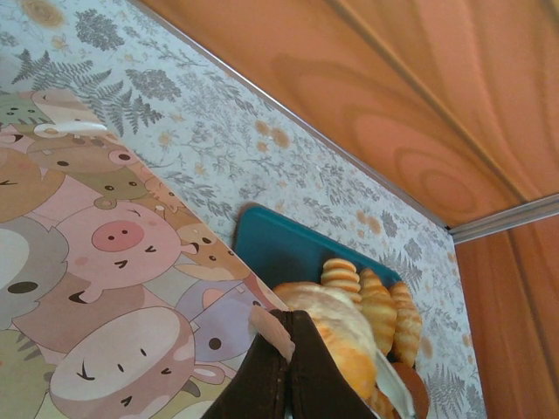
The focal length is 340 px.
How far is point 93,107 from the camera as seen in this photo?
0.386m

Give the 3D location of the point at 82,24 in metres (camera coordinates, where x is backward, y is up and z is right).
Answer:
(-0.418, 0.229, -0.245)

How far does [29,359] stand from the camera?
6.04 inches

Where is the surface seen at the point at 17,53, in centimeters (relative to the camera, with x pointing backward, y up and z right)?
(-35.3, 16.3, -27.5)

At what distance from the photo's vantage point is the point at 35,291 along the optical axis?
174 mm

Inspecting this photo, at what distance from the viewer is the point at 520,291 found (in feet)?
2.593

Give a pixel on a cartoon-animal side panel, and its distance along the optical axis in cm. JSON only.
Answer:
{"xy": [106, 289], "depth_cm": 18.1}

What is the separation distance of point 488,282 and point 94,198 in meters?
0.920

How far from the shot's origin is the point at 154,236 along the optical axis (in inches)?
8.57

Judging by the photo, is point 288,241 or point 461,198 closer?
point 288,241

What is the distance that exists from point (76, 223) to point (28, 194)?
0.042m

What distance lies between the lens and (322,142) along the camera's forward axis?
675 mm

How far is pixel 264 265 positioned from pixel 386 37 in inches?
16.03

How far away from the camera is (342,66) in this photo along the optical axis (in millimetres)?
589

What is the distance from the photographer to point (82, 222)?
0.213 m

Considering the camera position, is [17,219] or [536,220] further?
[536,220]

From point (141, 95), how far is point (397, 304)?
0.505 m

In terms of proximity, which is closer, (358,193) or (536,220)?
(358,193)
